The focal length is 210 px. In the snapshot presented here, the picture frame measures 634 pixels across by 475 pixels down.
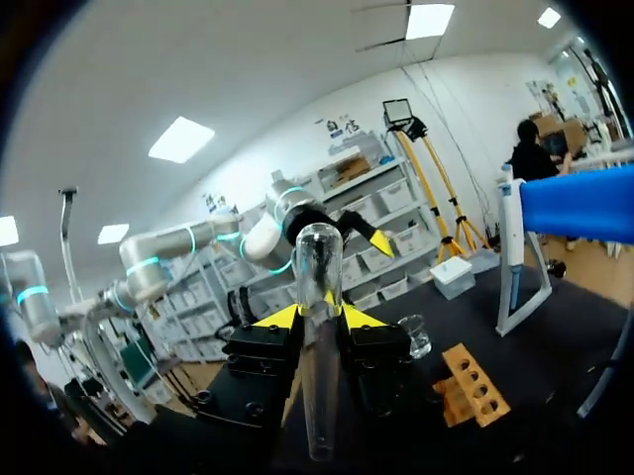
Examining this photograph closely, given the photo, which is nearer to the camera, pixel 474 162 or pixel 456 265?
pixel 456 265

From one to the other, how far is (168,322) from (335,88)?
14.896ft

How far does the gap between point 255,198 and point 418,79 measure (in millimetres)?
2736

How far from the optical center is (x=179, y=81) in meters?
1.063

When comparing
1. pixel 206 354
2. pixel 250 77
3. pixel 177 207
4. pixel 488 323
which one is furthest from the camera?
pixel 177 207

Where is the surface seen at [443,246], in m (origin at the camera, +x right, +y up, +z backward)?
(1.067, -0.137, -1.605)

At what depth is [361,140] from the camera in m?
2.257

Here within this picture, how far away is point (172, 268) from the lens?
8.256 feet

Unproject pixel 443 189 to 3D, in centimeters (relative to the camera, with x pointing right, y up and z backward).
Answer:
(139.7, 47.9, -207.2)

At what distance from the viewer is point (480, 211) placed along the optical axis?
78.61 inches

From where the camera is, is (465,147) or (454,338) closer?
(454,338)

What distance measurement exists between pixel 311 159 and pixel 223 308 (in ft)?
6.974

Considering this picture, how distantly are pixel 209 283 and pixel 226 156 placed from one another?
5.759 feet

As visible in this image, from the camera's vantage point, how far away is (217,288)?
7.844 feet

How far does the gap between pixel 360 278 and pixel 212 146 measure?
2.349 meters

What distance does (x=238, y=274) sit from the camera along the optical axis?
6.876 feet

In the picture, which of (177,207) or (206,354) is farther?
(177,207)

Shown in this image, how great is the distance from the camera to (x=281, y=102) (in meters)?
2.104

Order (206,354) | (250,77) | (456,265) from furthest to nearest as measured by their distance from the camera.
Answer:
(206,354), (250,77), (456,265)

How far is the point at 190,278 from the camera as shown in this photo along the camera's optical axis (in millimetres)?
2764

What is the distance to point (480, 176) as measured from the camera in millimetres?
1976

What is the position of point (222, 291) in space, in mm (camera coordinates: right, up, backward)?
(-1281, -780, -2419)

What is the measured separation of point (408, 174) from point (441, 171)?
361 millimetres
